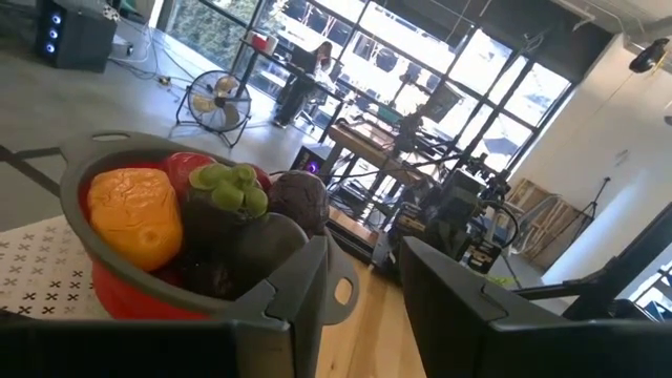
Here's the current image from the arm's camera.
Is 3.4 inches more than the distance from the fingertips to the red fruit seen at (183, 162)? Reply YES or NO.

NO

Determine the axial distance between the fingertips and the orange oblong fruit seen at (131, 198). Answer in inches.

4 inches

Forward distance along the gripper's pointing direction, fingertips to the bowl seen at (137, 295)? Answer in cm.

6 centimetres

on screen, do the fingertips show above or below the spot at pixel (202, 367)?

above

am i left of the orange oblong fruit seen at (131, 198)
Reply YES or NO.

NO

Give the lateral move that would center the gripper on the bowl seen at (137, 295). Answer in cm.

left 12 centimetres

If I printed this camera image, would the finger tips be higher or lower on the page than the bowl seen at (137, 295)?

higher

